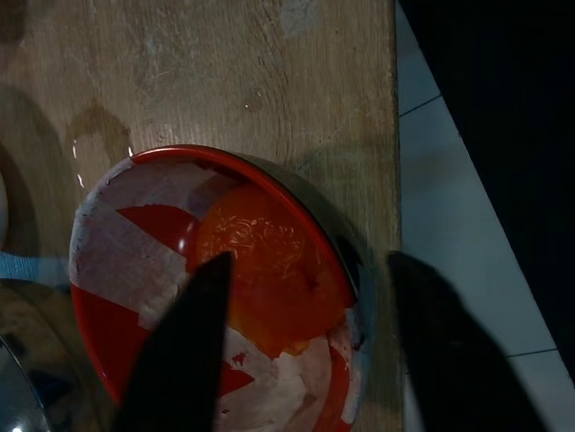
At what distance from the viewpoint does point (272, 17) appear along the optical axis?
176mm

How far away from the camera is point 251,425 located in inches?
6.99

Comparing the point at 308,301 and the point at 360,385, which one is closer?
the point at 360,385

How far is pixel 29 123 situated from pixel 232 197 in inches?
7.19

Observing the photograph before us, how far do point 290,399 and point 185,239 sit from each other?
9.2 centimetres

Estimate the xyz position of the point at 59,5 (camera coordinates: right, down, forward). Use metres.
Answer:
(-0.136, -0.126, 0.224)

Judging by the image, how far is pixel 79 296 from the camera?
16.8cm

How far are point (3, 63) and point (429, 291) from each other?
0.306 metres

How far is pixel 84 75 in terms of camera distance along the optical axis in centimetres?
22.8

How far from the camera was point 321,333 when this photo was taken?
168 mm

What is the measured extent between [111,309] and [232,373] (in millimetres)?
67

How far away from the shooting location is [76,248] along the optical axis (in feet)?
0.524

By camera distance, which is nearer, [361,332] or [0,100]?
[361,332]

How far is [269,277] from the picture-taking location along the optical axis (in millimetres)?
167

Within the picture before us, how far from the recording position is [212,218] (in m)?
0.175

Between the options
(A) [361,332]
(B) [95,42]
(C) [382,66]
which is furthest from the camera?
(B) [95,42]

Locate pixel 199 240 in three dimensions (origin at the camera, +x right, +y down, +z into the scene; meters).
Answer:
(-0.042, 0.012, 0.181)

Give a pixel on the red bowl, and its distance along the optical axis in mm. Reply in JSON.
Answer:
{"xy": [159, 266], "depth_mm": 193}
